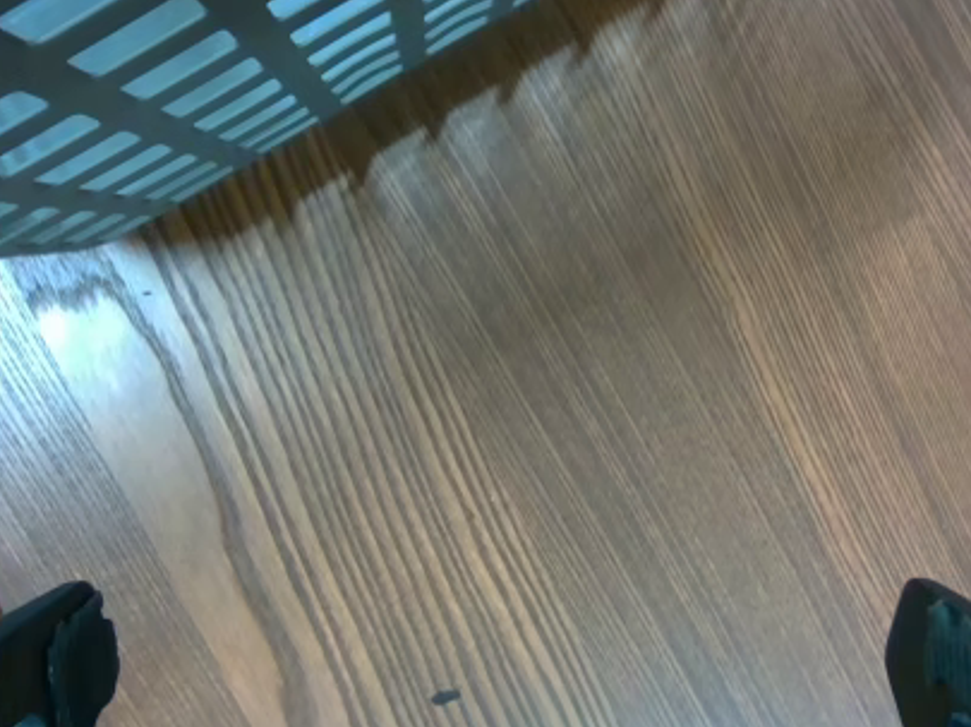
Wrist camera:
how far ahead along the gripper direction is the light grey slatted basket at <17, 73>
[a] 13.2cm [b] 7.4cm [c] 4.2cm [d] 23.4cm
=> b
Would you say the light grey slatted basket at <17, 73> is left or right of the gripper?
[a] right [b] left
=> b
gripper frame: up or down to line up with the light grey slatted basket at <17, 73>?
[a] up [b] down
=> a
